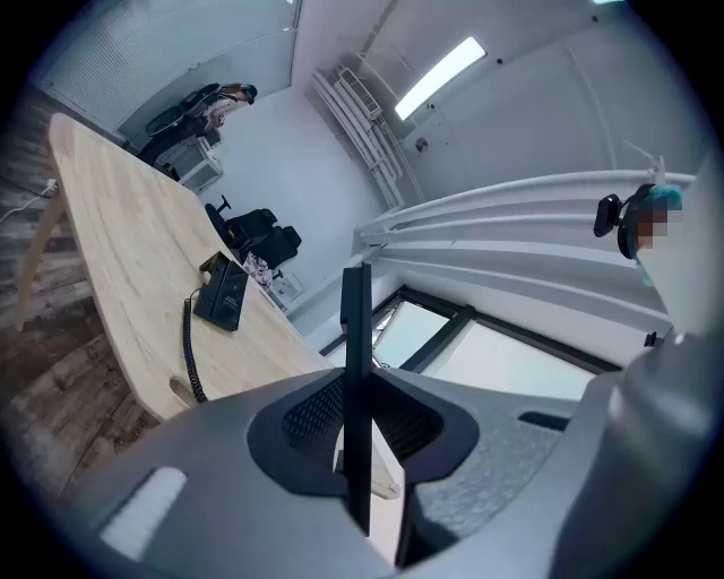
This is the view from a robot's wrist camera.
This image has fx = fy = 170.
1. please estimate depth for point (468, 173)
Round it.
179 cm
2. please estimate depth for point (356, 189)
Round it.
275 cm
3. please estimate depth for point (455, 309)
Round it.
136 cm
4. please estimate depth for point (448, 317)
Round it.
137 cm
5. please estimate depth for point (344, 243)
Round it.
286 cm
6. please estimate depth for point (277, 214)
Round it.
235 cm
